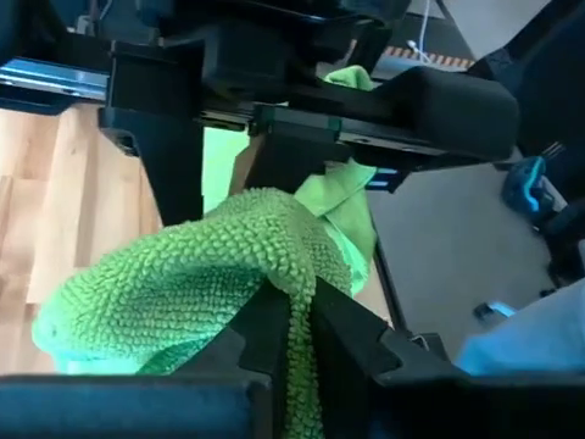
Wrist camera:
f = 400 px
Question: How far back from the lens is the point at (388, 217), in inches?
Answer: It's roughly 70.8 inches from the lens.

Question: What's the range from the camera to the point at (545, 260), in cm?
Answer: Estimated at 195.9 centimetres.

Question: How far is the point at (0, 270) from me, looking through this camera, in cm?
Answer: Somewhere near 42.2 centimetres.

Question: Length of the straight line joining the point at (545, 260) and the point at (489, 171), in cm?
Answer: Around 53.6 centimetres, point to point.

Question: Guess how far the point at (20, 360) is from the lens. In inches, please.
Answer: Looks like 15.1 inches.

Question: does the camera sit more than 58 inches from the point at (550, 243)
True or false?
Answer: true

